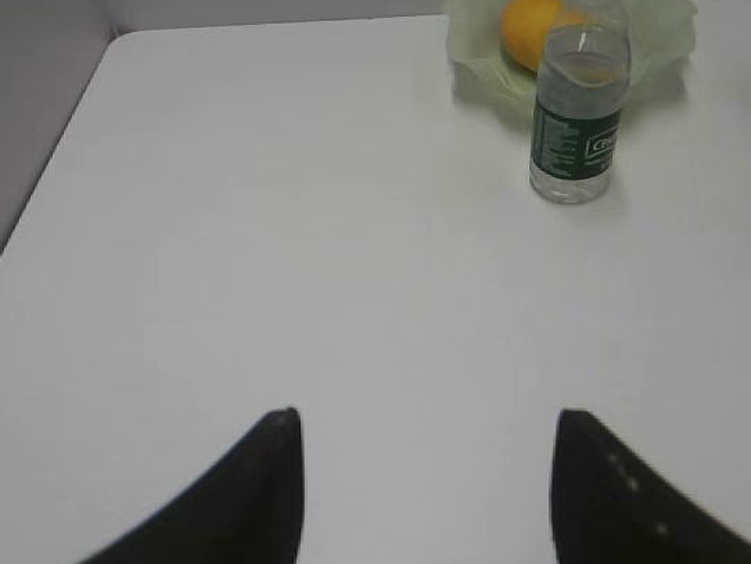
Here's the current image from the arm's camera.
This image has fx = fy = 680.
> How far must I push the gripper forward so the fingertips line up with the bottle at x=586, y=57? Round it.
For the fingertips to be even with the bottle at x=586, y=57, the arm must advance 34 centimetres.
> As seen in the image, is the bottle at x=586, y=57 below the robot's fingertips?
No.
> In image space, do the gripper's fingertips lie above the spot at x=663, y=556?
Yes.
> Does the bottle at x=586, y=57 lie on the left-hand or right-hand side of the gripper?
To bring the tool in line with the bottle at x=586, y=57, nudge it right.
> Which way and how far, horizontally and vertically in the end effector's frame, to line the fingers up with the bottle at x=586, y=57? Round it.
In gripper coordinates, pointing the fingers straight at the bottle at x=586, y=57 calls for a shift of 10 centimetres to the right and 5 centimetres up.
